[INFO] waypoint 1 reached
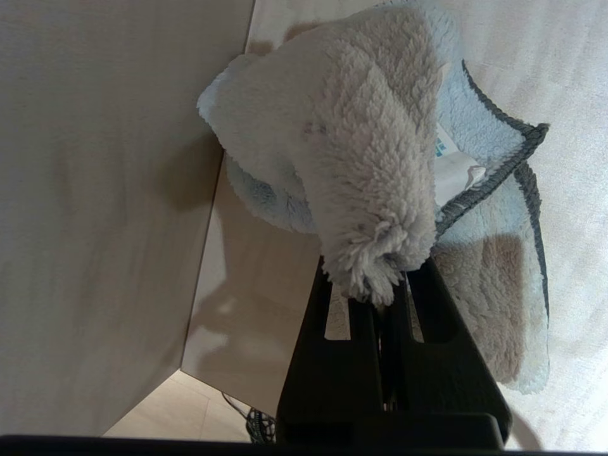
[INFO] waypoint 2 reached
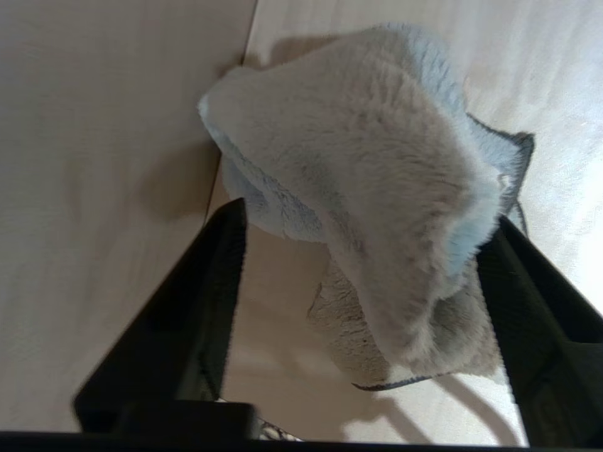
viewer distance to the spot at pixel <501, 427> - 184 mm.
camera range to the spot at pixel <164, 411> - 61 mm.
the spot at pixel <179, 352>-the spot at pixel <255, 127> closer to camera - The spot at pixel <179, 352>.
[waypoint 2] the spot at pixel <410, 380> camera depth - 193 mm.
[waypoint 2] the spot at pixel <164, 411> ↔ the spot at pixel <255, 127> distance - 91 mm.
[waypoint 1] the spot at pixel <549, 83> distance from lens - 142 mm.
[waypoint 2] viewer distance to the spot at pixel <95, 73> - 120 mm.
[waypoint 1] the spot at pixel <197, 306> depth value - 221 mm.
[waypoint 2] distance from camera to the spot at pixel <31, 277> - 125 mm.
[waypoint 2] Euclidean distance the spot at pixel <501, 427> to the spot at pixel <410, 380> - 47 mm.
